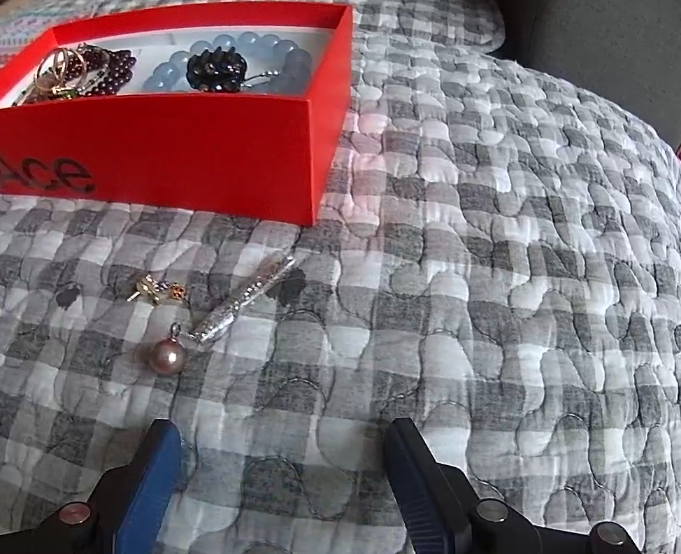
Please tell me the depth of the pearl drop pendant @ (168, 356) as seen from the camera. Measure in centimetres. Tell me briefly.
Roughly 12.5 centimeters.
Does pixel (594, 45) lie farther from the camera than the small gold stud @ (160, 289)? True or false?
True
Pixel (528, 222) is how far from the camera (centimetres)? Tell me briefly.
Estimated at 17.6 centimeters.
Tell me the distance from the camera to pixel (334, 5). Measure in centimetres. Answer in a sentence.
Its depth is about 17.2 centimeters.
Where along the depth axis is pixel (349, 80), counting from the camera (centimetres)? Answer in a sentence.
It's roughly 20.1 centimeters from the lens.
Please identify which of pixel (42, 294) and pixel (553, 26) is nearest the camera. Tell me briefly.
Pixel (42, 294), it seems.
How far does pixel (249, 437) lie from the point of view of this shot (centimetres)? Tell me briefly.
Close to 11.8 centimeters.
